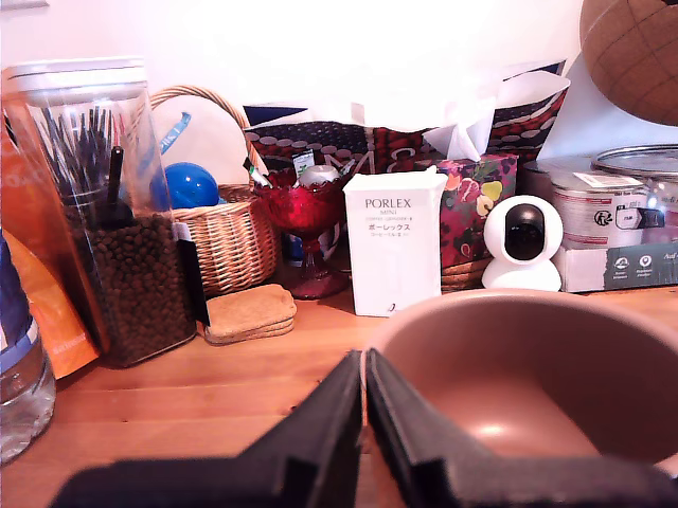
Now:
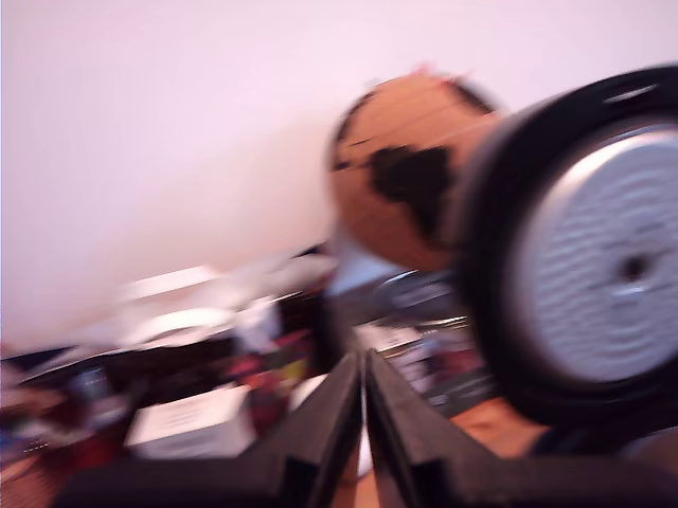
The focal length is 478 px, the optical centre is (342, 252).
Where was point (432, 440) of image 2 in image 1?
on the gripper
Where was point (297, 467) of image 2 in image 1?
on the gripper
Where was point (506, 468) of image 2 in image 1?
on the gripper
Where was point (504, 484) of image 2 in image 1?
on the gripper
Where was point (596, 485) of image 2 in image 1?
on the gripper
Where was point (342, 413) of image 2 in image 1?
on the gripper
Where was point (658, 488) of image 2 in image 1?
on the gripper
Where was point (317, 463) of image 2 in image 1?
on the gripper
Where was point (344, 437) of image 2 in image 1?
on the gripper
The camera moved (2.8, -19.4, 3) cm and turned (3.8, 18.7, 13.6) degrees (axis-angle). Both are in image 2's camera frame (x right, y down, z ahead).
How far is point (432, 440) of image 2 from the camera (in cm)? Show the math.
Same point in image 1: it moves with the camera, so can't triangulate
Depth by eye ≈ 8.4 cm
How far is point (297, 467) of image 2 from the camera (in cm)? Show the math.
Same point in image 1: it moves with the camera, so can't triangulate
Depth by eye ≈ 6.3 cm
